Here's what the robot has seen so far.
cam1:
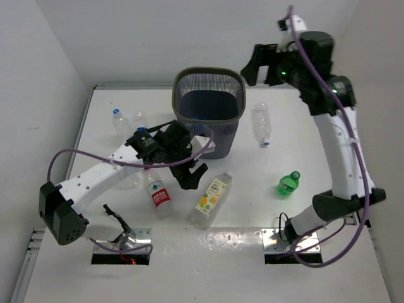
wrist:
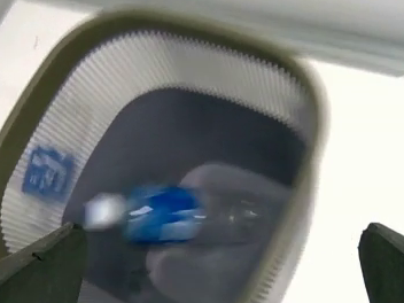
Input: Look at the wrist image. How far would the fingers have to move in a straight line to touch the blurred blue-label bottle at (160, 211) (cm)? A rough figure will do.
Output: 35
